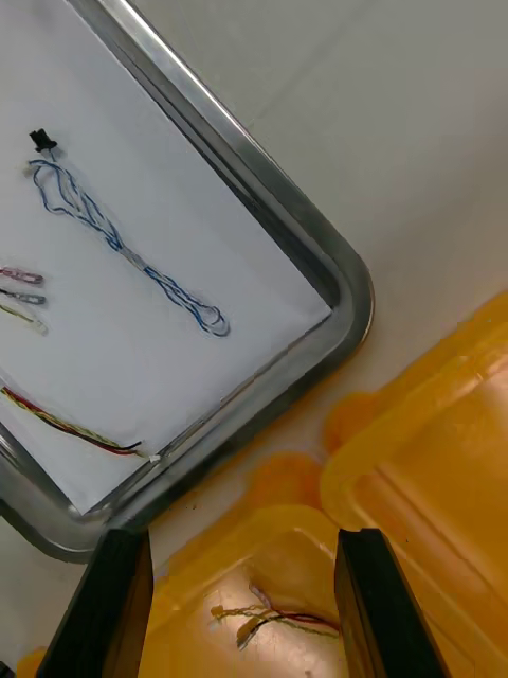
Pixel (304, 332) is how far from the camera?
24.3 cm
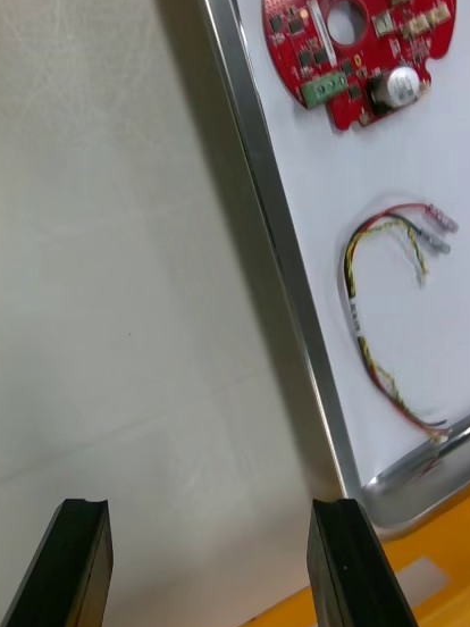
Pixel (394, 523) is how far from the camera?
29.4 cm
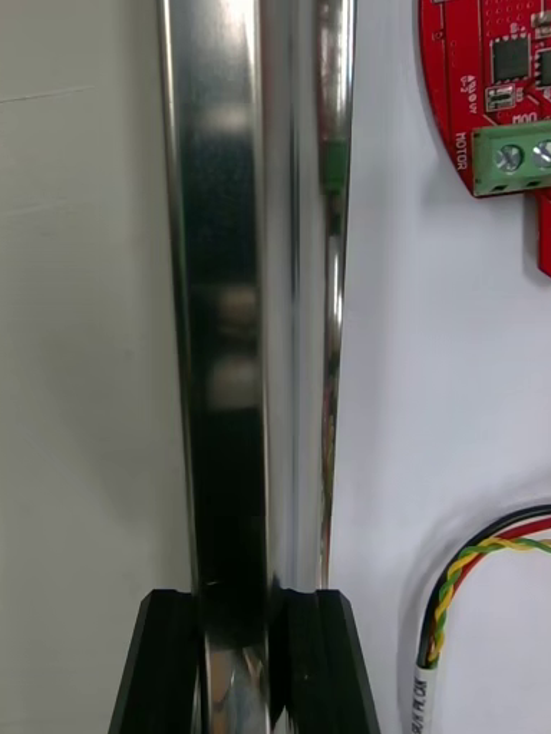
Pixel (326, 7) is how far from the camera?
8.3 cm
